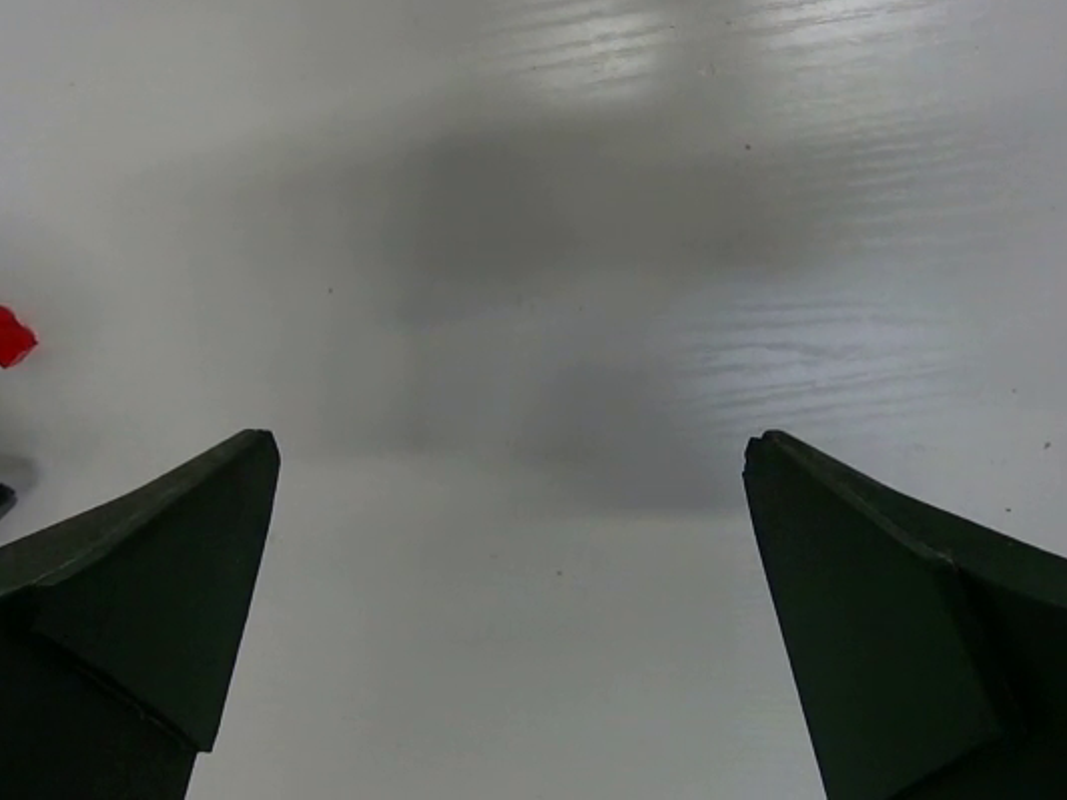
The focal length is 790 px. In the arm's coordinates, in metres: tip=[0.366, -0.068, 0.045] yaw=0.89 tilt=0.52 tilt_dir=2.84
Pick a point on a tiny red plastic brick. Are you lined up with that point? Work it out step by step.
Tiny red plastic brick: pixel (3, 337)
Going straight down, the gripper lands at: (559, 329)
Gap right in the image ≈ -0.166 m
Gap up in the image ≈ -0.012 m
Image right, in the arm's axes = (cos(yaw), sin(yaw)) = (cos(0.89), sin(0.89)) = (0.629, 0.777)
Image up, in the arm's axes = (-sin(yaw), cos(yaw)) = (-0.777, 0.629)
Move = gap right * image right + gap up * image up = -0.166 * (0.629, 0.777) + (-0.012) * (-0.777, 0.629) = (-0.095, -0.137) m
Goal = tip + move = (0.366, -0.068) + (-0.095, -0.137) = (0.271, -0.205) m
Length of the move = sqrt((-0.095)^2 + (-0.137)^2) = 0.167 m
Lined up (within 0.02 m)? 0.167 >= 0.02, so no
